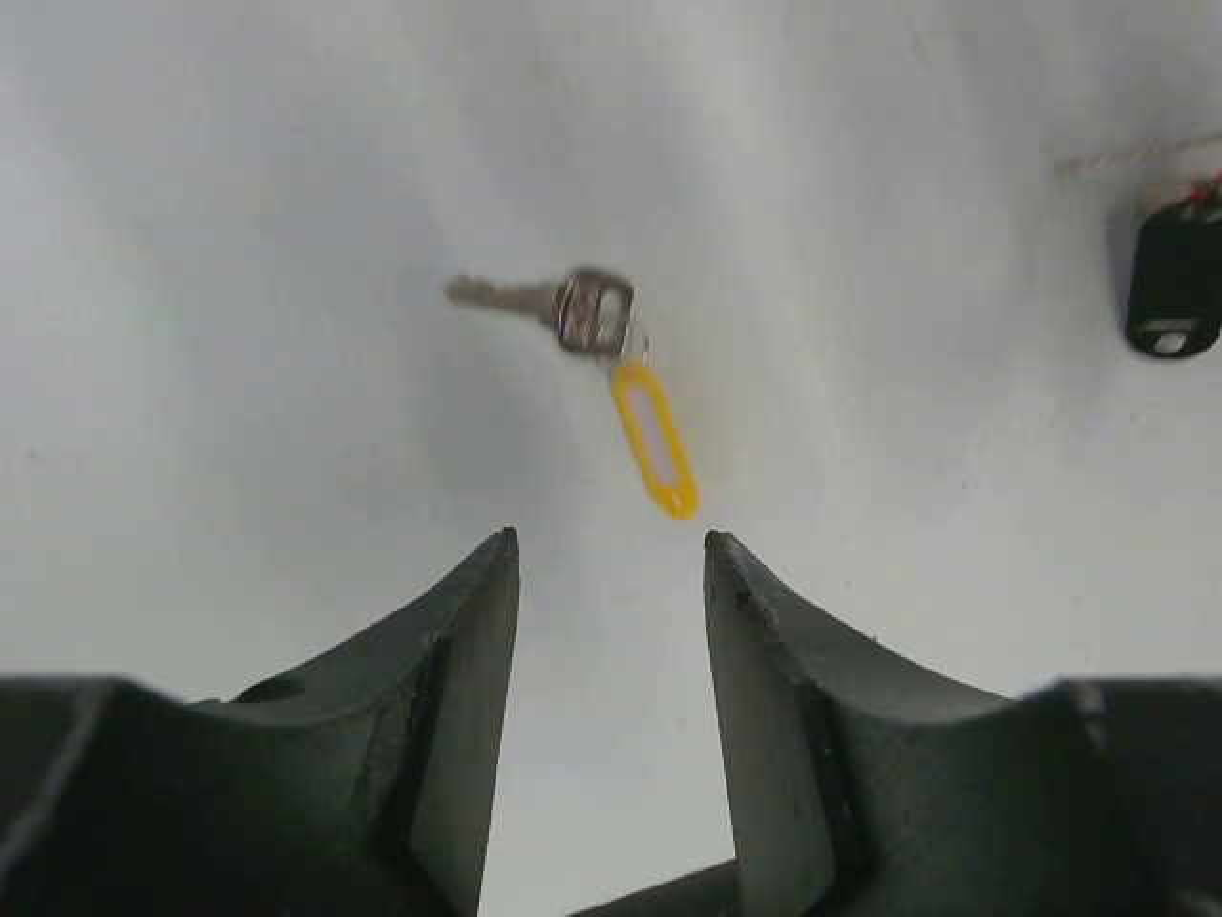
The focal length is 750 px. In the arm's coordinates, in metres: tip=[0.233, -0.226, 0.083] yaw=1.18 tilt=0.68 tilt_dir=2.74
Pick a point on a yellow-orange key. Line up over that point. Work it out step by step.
Yellow-orange key: pixel (638, 392)
Where the gripper would land: (609, 473)
Offset right in the image ≈ 0.008 m
Offset up in the image ≈ 0.024 m
Image right, in the arm's axes = (cos(yaw), sin(yaw)) = (cos(1.18), sin(1.18)) = (0.381, 0.925)
Image up, in the arm's axes = (-sin(yaw), cos(yaw)) = (-0.925, 0.381)
Move = offset right × image right + offset up × image up = 0.008 × (0.381, 0.925) + 0.024 × (-0.925, 0.381) = (-0.019, 0.017) m
Goal = tip + move = (0.233, -0.226) + (-0.019, 0.017) = (0.214, -0.209) m
Length of the move = √((-0.019)² + 0.017²) = 0.025 m
Lined up already (within 0.02 m)? 0.025 ≥ 0.02, so no
